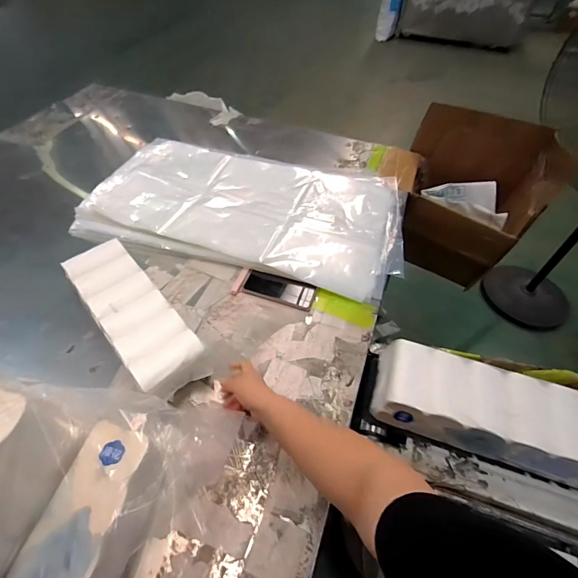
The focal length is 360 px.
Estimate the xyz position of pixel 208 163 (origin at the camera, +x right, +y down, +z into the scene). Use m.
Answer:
(-0.254, -0.392, 1.126)

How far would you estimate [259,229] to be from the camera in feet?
3.147

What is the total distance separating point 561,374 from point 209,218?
0.852 m

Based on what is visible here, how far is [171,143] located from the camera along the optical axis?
45.99 inches

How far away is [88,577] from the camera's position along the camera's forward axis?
0.409 m

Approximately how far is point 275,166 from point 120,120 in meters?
0.663

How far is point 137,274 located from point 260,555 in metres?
0.555

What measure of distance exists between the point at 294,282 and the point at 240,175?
1.450ft

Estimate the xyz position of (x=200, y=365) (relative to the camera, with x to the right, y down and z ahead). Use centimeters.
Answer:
(-16.2, 13.8, 65.5)

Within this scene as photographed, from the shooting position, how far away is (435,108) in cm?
116.0

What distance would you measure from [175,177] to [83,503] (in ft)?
2.864

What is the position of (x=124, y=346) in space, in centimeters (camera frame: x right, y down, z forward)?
(-29.8, 10.3, 64.4)

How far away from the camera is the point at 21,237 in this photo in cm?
91.0

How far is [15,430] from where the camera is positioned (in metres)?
0.393

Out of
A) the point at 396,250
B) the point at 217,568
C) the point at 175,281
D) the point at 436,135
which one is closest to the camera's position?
the point at 217,568

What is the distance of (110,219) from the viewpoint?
0.917 metres

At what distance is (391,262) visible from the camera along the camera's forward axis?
0.941m

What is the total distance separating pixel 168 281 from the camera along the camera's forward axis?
0.863 m

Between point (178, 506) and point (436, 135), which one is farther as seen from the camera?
point (436, 135)

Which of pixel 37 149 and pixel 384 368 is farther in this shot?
pixel 37 149

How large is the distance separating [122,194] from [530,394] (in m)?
1.022

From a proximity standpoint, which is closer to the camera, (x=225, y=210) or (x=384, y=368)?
(x=384, y=368)

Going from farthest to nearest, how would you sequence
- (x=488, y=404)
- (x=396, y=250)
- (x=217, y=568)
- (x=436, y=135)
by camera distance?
(x=436, y=135), (x=396, y=250), (x=488, y=404), (x=217, y=568)
